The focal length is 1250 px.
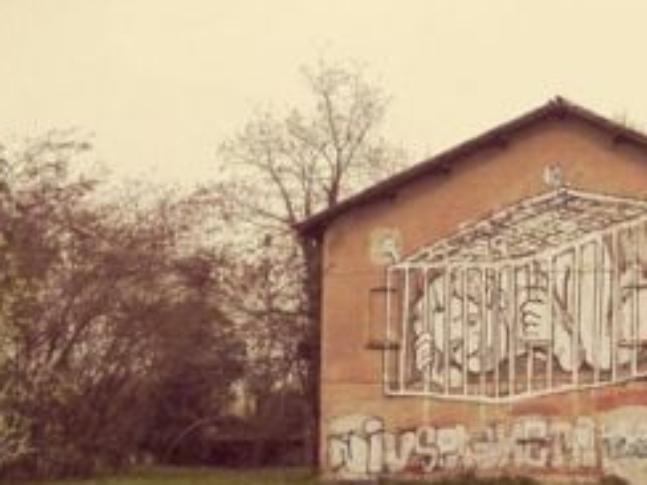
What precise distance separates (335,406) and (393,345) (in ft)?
7.19

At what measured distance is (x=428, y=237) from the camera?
33627 millimetres

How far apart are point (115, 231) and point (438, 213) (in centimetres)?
1093

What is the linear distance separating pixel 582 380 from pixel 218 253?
19.8m

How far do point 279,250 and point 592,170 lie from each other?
19.3 m

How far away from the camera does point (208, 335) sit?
4452cm

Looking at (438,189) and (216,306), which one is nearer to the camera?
(438,189)

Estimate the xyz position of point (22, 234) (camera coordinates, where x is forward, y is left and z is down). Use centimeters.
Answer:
(3832, 843, -17)

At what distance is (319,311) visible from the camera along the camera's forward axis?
34551mm

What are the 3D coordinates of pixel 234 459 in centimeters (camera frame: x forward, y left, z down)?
(4767, 319, 812)

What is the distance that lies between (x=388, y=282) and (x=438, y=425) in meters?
4.18

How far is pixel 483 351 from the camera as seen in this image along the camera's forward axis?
105ft

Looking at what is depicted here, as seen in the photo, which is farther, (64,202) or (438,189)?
(64,202)

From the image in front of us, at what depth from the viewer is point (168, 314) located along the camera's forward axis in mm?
40003

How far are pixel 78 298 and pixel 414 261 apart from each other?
10120mm

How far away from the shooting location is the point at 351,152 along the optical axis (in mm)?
52382

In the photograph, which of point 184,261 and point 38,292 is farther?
point 184,261

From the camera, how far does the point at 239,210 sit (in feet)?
168

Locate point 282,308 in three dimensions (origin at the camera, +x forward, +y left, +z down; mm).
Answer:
(49097, 1464, 2565)

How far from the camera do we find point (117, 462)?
40122 millimetres

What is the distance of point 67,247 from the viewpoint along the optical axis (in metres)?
38.7
